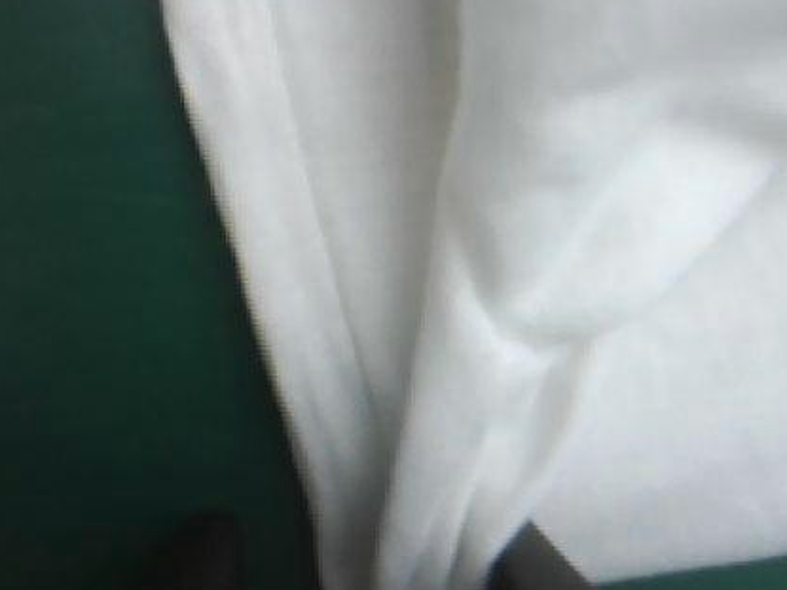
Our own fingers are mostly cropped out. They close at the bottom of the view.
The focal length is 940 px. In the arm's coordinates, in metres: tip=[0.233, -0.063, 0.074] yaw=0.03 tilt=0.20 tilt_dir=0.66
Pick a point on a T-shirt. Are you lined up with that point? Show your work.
T-shirt: at (658, 298)
Where the gripper would land: (359, 573)
Gap right in the picture: about 0.036 m
Gap up in the picture: about 0.035 m
Picture right, in the arm's axes = (cos(yaw), sin(yaw)) = (cos(0.03), sin(0.03)) = (1.000, 0.030)
Picture up, in the arm's axes = (-sin(yaw), cos(yaw)) = (-0.030, 1.000)
Move = gap right * picture right + gap up * picture up = 0.036 * (1.000, 0.030) + 0.035 * (-0.030, 1.000) = (0.035, 0.036) m
Target = tip + move = (0.233, -0.063) + (0.035, 0.036) = (0.268, -0.027) m
Length of the move = sqrt(0.035^2 + 0.036^2) = 0.050 m
Lined up (within 0.02 m)? 0.050 >= 0.02, so no
